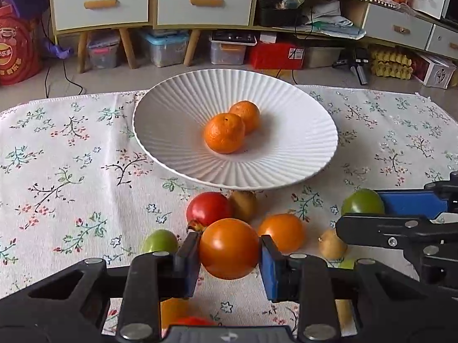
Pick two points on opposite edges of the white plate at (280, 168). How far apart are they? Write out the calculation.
True size ≈ 20.6 cm
Edge pixels: (132, 120), (338, 139)
Apparent size = sqrt((338 - 132)^2 + (139 - 120)^2) = 207 px
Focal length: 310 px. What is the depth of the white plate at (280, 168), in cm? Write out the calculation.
Depth = focal length * true size / apparent size = 310 * 20.6 / 207 = 30.9 cm
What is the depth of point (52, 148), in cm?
31.2
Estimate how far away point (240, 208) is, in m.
0.258
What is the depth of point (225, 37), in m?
1.183
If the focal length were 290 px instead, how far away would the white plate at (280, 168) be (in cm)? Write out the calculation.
Depth = focal length * true size / apparent size = 290 * 20.6 / 207 = 28.9 cm
